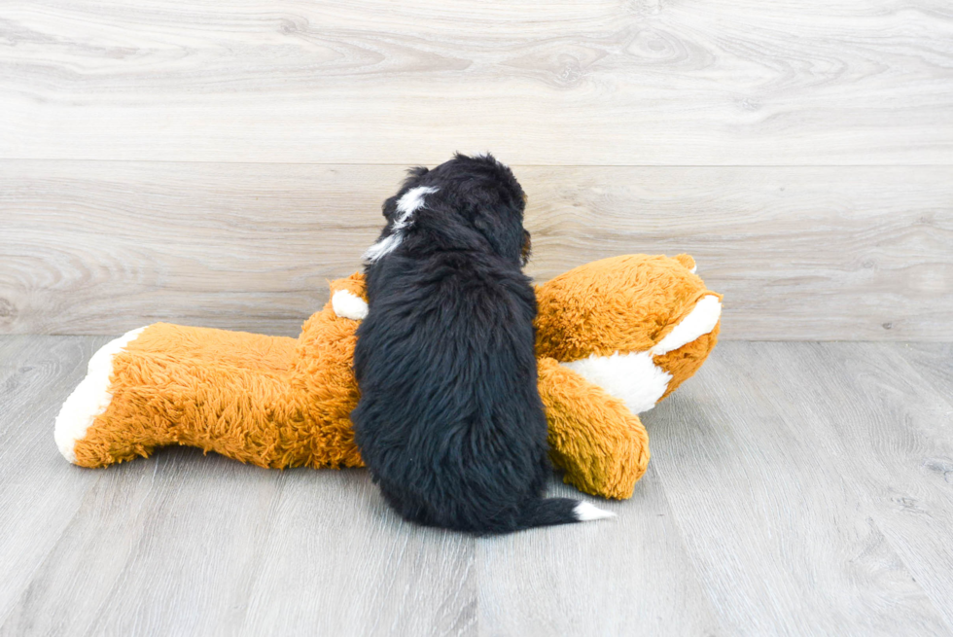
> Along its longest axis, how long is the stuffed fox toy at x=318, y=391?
approx. 61 cm
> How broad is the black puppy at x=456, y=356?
approx. 15 cm
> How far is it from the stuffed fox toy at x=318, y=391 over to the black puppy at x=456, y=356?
approx. 16 cm
